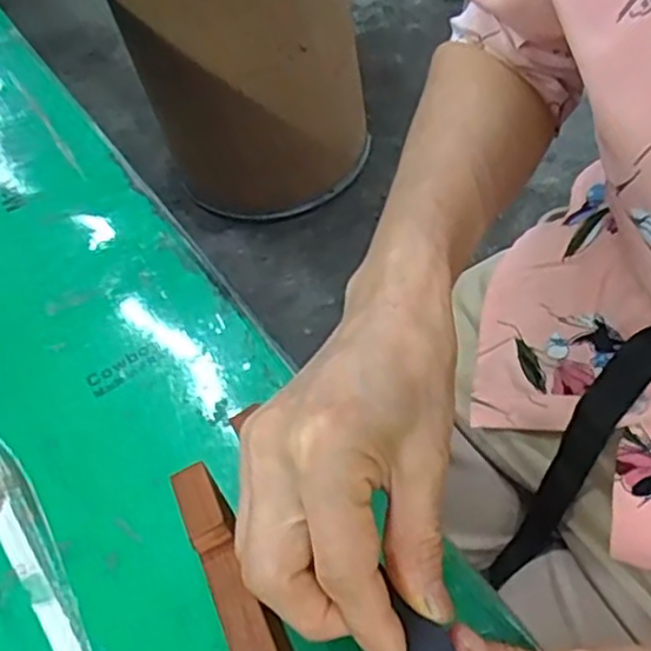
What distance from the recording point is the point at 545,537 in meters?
0.471

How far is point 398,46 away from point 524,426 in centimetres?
142.5

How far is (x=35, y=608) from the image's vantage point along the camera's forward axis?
35.5 cm

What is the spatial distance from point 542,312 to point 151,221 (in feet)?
0.823

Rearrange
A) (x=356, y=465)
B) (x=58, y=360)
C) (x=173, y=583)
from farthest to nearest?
1. (x=58, y=360)
2. (x=173, y=583)
3. (x=356, y=465)

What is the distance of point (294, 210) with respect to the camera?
1442 millimetres

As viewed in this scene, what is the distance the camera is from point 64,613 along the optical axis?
35.1 centimetres

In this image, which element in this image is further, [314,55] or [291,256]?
[291,256]

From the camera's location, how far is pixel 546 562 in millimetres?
471

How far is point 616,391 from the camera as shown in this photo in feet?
1.254

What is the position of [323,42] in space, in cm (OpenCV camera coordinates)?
(0.0, -45.4, 124.1)

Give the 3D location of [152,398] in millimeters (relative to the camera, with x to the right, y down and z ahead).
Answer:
(-89, 38, 416)

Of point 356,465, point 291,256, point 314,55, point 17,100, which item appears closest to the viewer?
point 356,465

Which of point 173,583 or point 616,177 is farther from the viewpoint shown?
point 173,583

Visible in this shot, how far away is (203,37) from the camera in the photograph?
1.157 metres

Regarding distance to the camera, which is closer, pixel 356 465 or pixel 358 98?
pixel 356 465

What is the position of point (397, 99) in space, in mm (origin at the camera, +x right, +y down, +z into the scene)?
(152, -467, 1576)

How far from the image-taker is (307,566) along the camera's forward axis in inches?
9.46

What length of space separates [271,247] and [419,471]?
3.903ft

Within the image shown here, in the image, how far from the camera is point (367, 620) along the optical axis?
22.9 cm

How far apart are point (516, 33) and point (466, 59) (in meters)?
0.026

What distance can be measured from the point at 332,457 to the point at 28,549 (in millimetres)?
212

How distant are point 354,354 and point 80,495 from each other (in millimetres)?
201
